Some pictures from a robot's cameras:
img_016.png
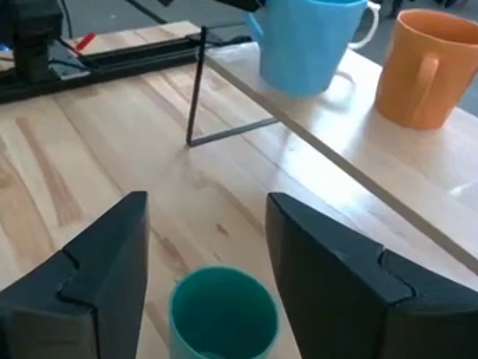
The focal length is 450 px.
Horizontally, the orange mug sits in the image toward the right.
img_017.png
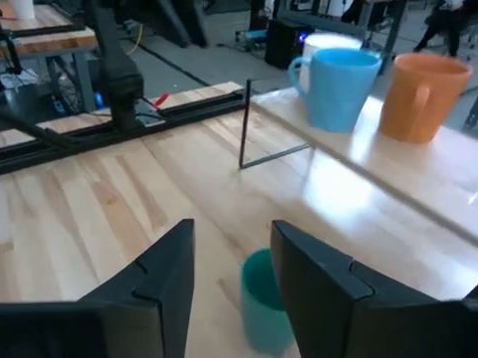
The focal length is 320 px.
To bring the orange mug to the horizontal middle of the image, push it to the left.
